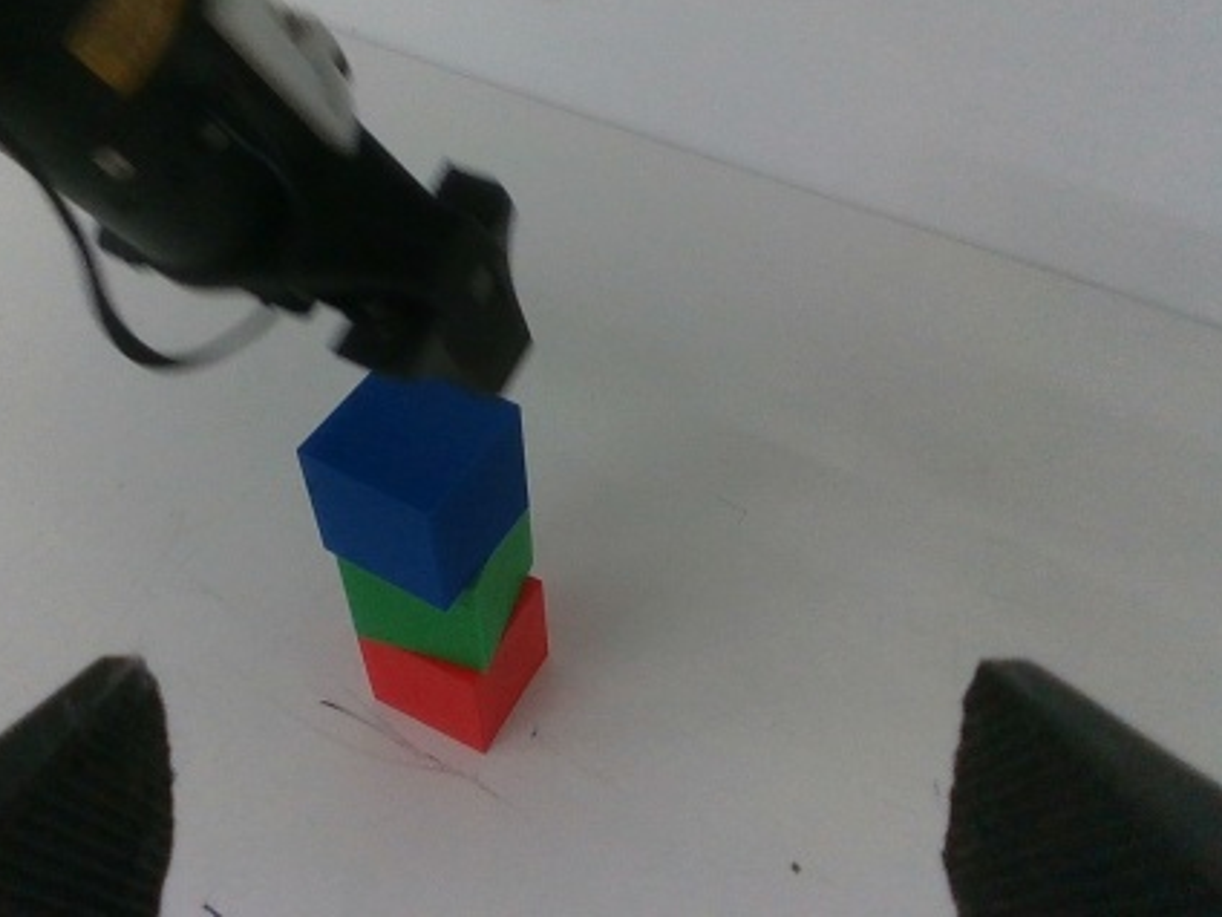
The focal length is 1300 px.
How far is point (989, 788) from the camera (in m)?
0.110
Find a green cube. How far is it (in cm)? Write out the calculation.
Position in the image: (453, 632)
Edge pixels: (354, 630), (519, 588)
Apparent size = sqrt((519 - 354)^2 + (630 - 588)^2) = 170 px
Physical size ≈ 6.2 cm
Distance = focal length * physical size / apparent size = 1300 * 6.2 / 170 = 47.4 cm
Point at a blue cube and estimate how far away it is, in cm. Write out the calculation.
Position in the image: (416, 471)
Edge pixels: (322, 426), (511, 524)
Apparent size = sqrt((511 - 322)^2 + (524 - 426)^2) = 213 px
Physical size ≈ 6.7 cm
Distance = focal length * physical size / apparent size = 1300 * 6.7 / 213 = 40.9 cm
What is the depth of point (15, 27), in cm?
21.7
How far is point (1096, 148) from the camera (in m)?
0.585
